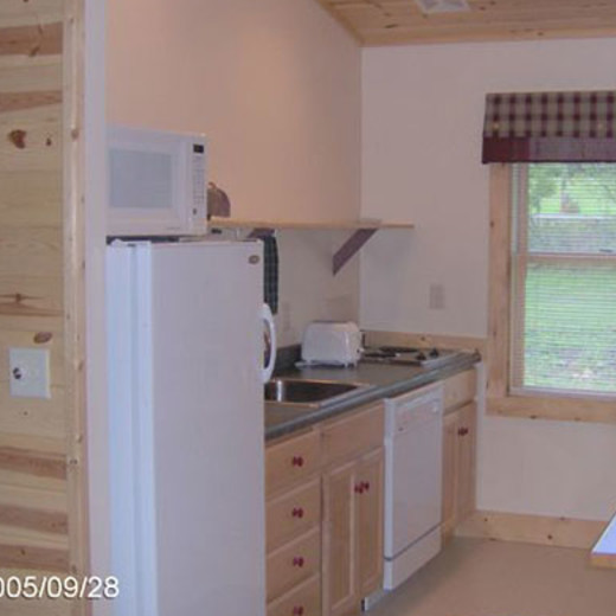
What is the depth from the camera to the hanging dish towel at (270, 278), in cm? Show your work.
Edges: (271, 232), (273, 313)
Real size across the line of sight: about 33.9 cm
Size in the image = sqrt((273 - 271)^2 + (313 - 232)^2) = 81 px
Focal length: about 1050 px
Distance from the camera = focal length * real size / size in the image = 1050 * 33.9 / 81 = 439.4 cm
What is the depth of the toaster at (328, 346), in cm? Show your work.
Edges: (301, 343), (362, 343)
Real size across the line of sight: about 27.4 cm
Size in the image = 362 - 301 = 61 px
Distance from the camera = focal length * real size / size in the image = 1050 * 27.4 / 61 = 471.6 cm
